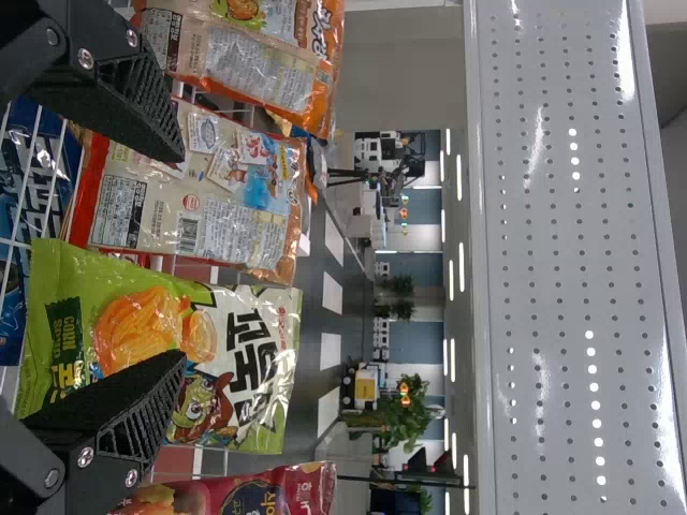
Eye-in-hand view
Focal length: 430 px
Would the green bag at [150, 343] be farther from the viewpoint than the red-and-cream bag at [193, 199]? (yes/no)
No.
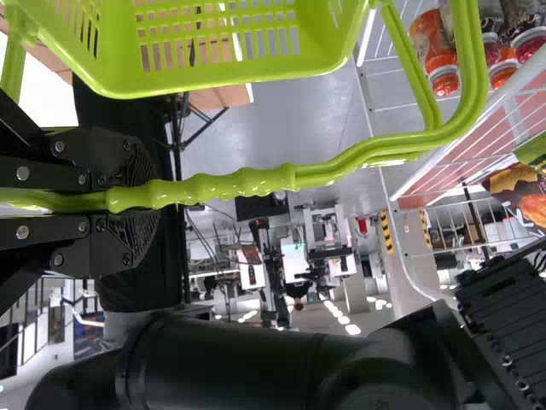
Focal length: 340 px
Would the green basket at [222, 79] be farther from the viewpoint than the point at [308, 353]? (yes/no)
Yes.
